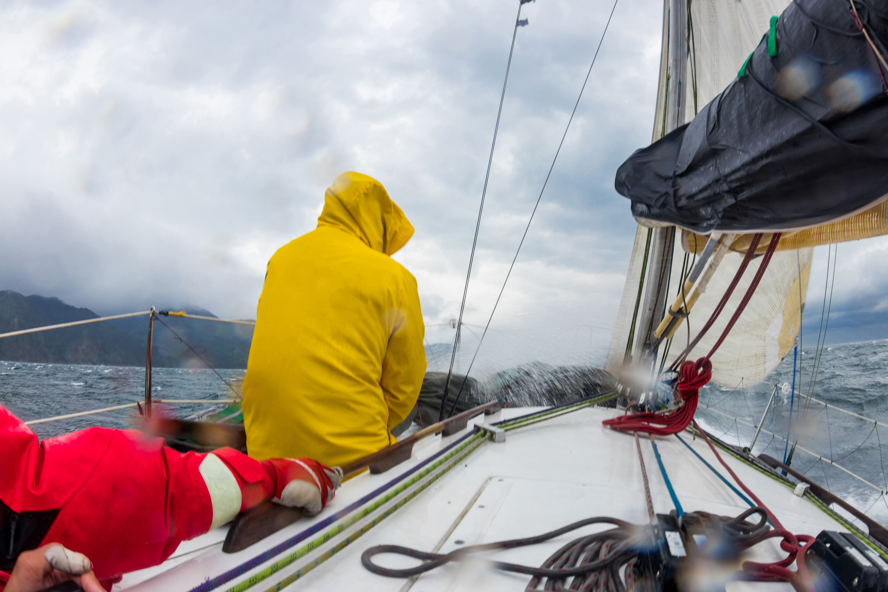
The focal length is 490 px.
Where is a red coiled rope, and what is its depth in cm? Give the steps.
Position in the image: (701, 366)
Endpoints: (648, 433), (780, 232)
Apparent size = √((780 - 648)² + (433 - 232)²) = 240 px
Physical size ≈ 108.6 cm
Distance from the camera = focal length · physical size / apparent size = 490 · 108.6 / 240 = 221.7 cm
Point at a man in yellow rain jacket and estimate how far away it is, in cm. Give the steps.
Position in the image: (337, 334)
Endpoints: (310, 457), (368, 177)
Apparent size = √((368 - 310)² + (457 - 177)²) = 286 px
Physical size ≈ 86.3 cm
Distance from the camera = focal length · physical size / apparent size = 490 · 86.3 / 286 = 147.9 cm
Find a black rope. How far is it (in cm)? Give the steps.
Position in the image: (547, 570)
Endpoints: (360, 562), (640, 541)
Apparent size = √((640 - 360)² + (562 - 541)²) = 281 px
Physical size ≈ 65.4 cm
Distance from the camera = focal length · physical size / apparent size = 490 · 65.4 / 281 = 114.0 cm
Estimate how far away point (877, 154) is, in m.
1.275
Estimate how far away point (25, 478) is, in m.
0.810
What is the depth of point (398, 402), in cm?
169.8
